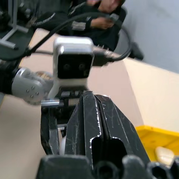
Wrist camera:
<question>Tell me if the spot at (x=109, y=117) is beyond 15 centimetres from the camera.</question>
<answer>No.</answer>
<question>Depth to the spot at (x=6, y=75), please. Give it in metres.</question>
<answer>0.245 metres.</answer>
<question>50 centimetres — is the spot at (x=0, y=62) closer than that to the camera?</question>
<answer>Yes.</answer>
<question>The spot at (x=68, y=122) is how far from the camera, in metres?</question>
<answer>0.068 metres.</answer>
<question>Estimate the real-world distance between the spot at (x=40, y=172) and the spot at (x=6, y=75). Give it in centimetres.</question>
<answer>24.5 centimetres.</answer>
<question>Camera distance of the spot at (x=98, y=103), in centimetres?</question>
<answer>7.6 centimetres.</answer>
